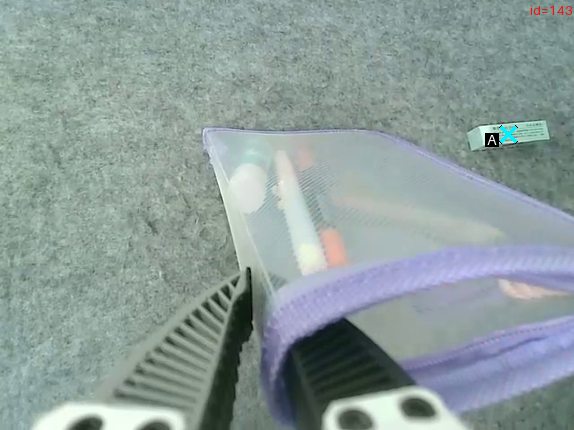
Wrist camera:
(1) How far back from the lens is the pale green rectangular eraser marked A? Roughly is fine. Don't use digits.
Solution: Twelve inches.
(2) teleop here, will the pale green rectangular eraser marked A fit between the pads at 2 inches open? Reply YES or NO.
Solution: YES.
